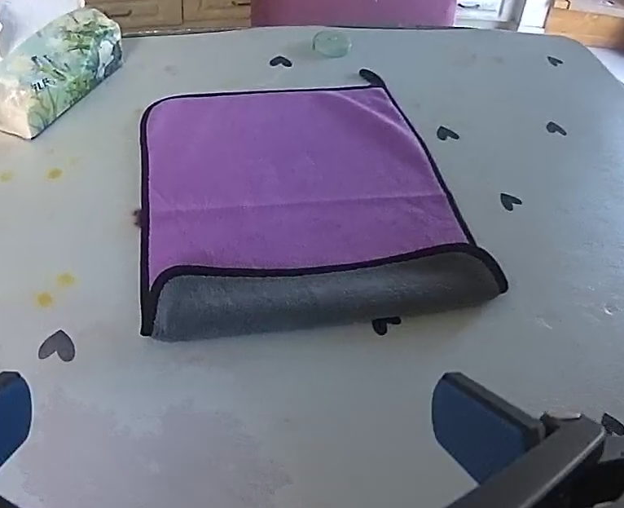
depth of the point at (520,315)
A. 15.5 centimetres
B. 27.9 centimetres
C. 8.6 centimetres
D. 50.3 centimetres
D
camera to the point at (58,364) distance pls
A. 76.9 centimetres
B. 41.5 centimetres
B
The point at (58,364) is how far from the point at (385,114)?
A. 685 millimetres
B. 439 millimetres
B
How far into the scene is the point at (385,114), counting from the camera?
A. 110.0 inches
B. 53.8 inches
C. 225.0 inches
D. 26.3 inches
D
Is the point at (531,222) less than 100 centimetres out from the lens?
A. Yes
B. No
A
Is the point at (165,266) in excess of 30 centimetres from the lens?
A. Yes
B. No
A
